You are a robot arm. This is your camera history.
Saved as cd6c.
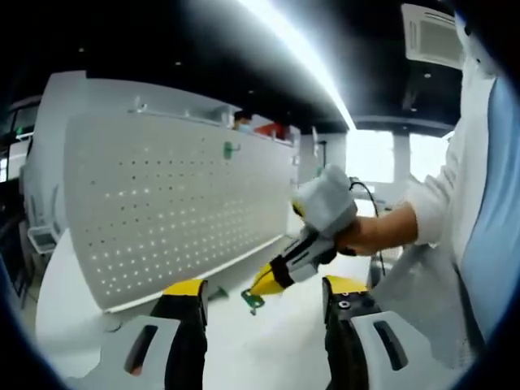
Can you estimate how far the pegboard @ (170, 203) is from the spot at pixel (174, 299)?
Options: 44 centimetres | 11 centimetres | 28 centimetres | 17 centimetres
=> 28 centimetres
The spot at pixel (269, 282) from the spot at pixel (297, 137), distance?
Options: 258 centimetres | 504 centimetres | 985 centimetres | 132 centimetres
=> 504 centimetres
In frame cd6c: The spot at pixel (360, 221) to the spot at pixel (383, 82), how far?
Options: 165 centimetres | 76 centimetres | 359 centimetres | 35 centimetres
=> 359 centimetres
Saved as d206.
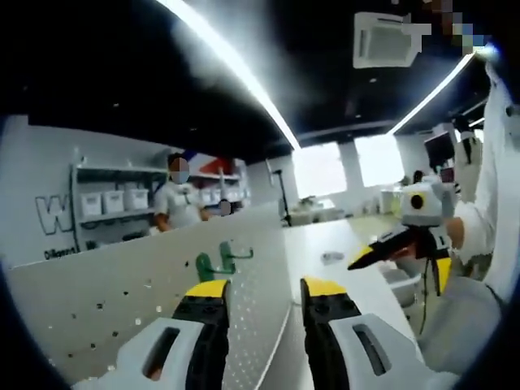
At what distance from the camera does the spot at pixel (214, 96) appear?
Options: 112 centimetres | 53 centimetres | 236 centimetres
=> 236 centimetres
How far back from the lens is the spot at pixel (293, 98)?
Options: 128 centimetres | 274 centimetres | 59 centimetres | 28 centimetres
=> 274 centimetres
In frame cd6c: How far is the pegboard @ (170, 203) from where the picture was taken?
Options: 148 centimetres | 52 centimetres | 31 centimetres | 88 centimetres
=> 31 centimetres
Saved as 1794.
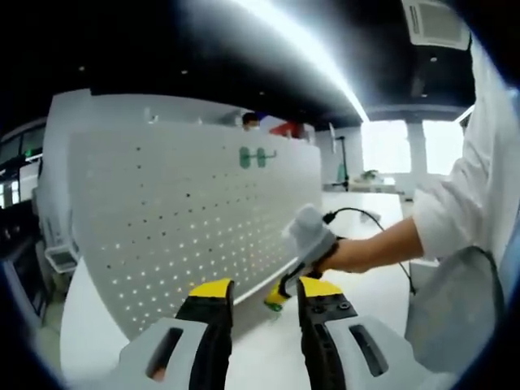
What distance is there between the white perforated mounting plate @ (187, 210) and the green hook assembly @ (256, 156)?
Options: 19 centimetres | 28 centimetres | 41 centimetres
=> 19 centimetres
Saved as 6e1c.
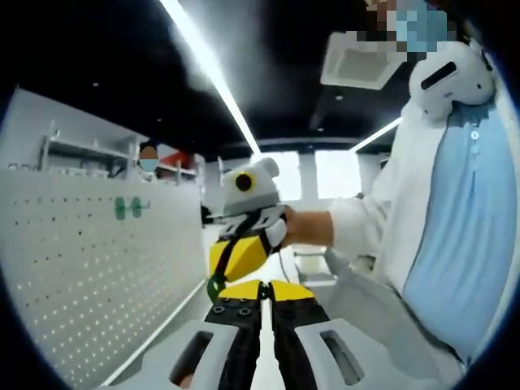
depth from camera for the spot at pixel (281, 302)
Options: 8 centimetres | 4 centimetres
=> 8 centimetres
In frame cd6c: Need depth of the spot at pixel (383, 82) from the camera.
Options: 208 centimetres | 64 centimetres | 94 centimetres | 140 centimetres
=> 208 centimetres
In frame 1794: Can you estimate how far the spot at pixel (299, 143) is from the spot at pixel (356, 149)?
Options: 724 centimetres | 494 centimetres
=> 494 centimetres
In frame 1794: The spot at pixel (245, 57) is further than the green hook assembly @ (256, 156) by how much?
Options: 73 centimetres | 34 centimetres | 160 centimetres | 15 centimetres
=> 160 centimetres
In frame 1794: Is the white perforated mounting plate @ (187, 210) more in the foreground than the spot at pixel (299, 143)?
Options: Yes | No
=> Yes
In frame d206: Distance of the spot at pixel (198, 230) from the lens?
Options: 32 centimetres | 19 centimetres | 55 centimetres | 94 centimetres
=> 19 centimetres
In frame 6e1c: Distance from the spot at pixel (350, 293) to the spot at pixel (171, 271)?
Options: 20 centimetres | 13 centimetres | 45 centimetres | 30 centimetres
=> 45 centimetres
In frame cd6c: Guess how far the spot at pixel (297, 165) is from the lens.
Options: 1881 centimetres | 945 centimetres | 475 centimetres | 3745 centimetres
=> 475 centimetres
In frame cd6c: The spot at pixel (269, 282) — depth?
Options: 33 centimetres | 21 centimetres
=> 21 centimetres
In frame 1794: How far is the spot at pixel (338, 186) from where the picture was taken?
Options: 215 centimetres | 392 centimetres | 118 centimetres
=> 215 centimetres
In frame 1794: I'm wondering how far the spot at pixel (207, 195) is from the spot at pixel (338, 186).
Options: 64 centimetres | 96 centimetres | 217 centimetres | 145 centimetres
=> 217 centimetres
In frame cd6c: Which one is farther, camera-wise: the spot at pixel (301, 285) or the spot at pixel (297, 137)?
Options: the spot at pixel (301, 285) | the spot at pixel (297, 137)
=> the spot at pixel (297, 137)
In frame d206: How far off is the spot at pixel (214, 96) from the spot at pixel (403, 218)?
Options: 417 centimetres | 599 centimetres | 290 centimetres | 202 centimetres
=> 290 centimetres
